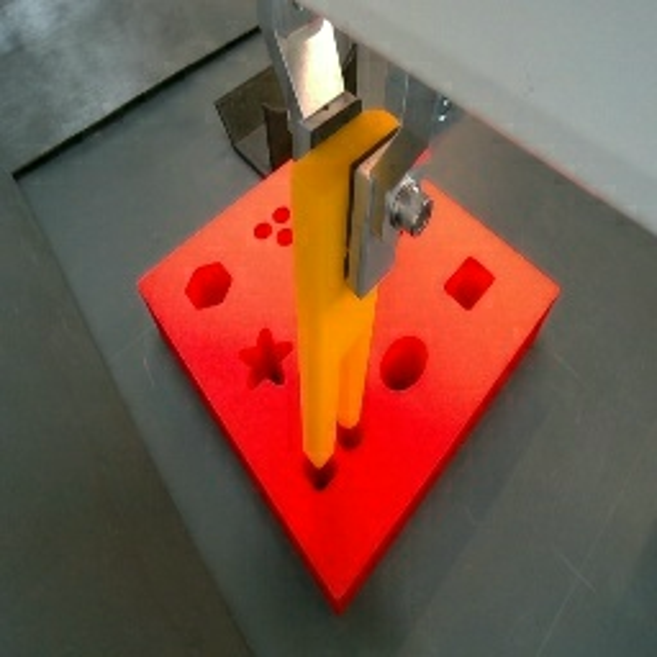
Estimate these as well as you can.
[request] What's the distance to the spot at (152, 129) from the camera position?
[reply] about 490 millimetres
[request] Is the camera more than 170 millimetres away from the spot at (429, 571)? True or false?
[reply] true
[request] Camera-wise, the spot at (219, 442) or the spot at (224, 121), which is closer?
[reply] the spot at (219, 442)
[request] Is the spot at (599, 406) out past 460 millimetres from the camera? True or false?
[reply] false
[request] camera to the spot at (550, 591) distance pls
[reply] about 252 millimetres
[request] The spot at (375, 57) is how far from the camera?
[reply] about 542 millimetres
